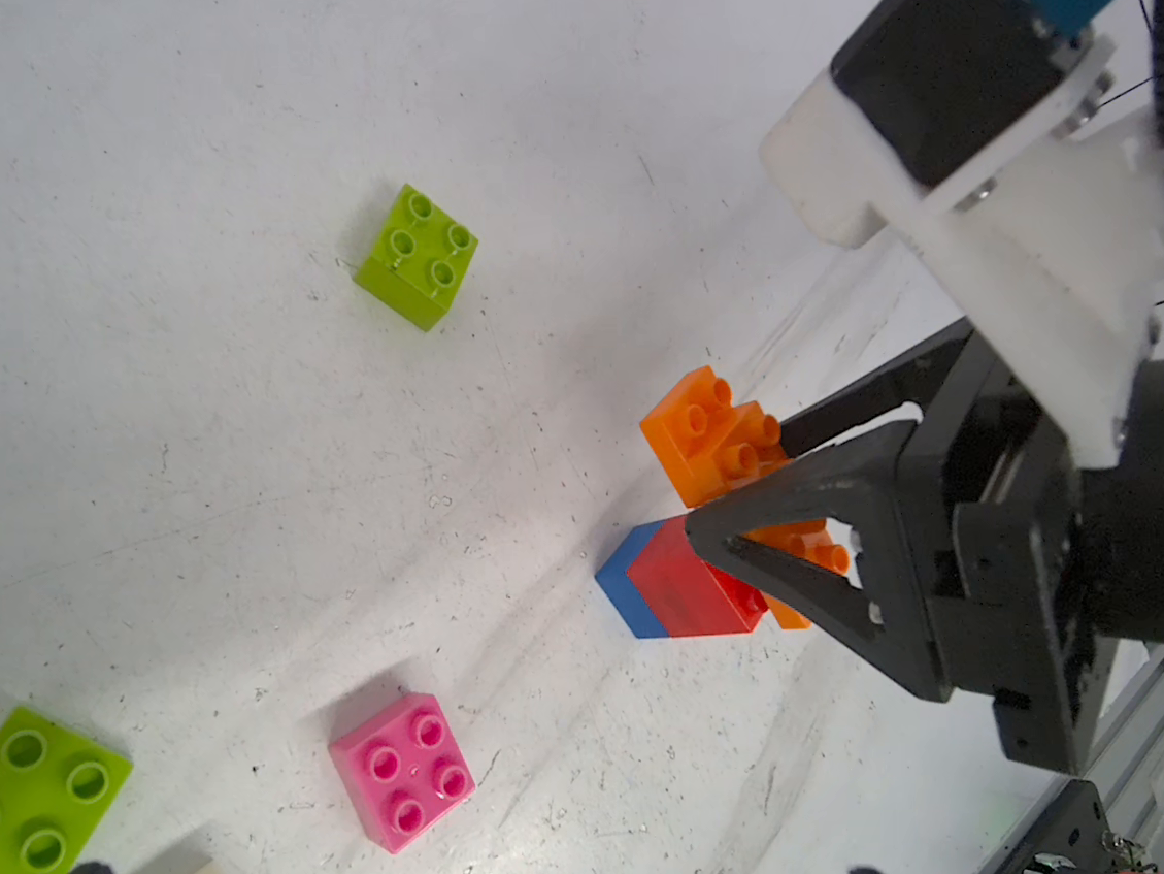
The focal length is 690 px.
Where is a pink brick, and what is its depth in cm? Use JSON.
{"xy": [400, 759], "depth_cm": 20.3}
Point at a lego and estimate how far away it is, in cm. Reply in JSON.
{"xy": [8, 833], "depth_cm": 16.3}
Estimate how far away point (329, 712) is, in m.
0.215
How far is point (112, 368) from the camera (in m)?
0.199
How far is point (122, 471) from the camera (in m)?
0.196
